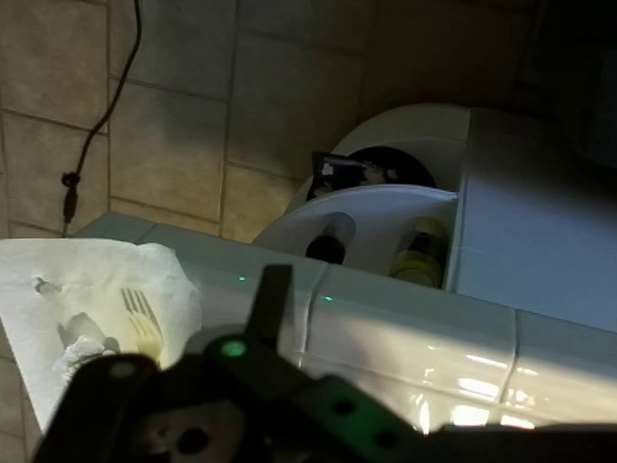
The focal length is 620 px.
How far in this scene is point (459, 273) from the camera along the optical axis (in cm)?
56.6

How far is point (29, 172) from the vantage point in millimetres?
1747

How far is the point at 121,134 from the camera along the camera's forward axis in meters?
1.612

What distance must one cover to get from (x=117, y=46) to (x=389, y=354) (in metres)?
1.289

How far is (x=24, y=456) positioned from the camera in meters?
2.285

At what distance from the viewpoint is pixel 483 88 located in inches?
51.79

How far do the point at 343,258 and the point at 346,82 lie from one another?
2.409ft

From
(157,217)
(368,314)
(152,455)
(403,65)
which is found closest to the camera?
(152,455)

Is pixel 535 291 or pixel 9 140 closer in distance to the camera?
pixel 535 291

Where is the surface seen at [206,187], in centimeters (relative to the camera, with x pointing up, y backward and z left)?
(11.4, -160.0, 25.9)

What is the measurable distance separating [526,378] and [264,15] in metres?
1.137

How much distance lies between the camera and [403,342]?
459 mm

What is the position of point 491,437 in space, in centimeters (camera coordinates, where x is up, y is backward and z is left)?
(-3.2, -9.6, -2.9)

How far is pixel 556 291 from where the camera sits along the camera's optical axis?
0.561m

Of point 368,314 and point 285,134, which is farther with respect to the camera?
point 285,134

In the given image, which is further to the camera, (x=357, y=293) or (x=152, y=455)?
(x=357, y=293)

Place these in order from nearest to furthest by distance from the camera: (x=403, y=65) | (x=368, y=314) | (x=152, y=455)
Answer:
(x=152, y=455)
(x=368, y=314)
(x=403, y=65)

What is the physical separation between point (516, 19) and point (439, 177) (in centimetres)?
47.2

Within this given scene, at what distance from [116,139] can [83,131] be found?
9.8cm

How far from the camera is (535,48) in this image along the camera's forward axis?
1254 mm

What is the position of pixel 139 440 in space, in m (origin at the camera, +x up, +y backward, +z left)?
(-0.033, -0.100, 0.027)

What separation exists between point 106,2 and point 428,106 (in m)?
0.800

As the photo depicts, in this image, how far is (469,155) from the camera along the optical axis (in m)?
0.946
